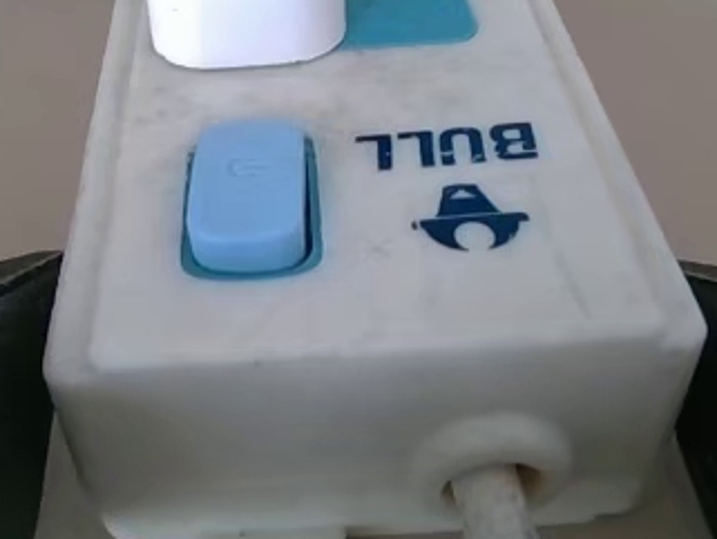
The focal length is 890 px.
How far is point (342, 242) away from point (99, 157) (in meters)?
0.026

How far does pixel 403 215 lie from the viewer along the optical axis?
0.080m

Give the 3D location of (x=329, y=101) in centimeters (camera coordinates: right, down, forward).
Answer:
(-0.3, -1.7, 9.0)

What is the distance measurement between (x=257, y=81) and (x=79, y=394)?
1.53 inches

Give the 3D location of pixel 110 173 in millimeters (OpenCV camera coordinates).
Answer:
(-24, -9, 83)

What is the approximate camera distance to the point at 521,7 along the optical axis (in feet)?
0.336

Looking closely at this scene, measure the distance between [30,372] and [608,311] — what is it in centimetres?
5.3

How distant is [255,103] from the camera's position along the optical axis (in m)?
0.090

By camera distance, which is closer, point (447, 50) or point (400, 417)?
point (400, 417)

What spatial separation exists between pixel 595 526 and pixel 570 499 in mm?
11

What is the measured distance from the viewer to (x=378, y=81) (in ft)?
0.303

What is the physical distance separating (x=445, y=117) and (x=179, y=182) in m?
0.027

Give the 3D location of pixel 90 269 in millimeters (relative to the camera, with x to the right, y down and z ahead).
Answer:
(-23, 0, 75)

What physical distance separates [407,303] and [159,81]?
0.126 ft

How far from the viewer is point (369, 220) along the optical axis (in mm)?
80

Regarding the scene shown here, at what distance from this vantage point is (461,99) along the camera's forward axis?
0.091 metres

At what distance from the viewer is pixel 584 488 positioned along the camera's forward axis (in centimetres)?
8.6

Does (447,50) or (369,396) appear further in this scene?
(447,50)

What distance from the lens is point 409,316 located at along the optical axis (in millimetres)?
73

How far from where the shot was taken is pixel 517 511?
0.079 m
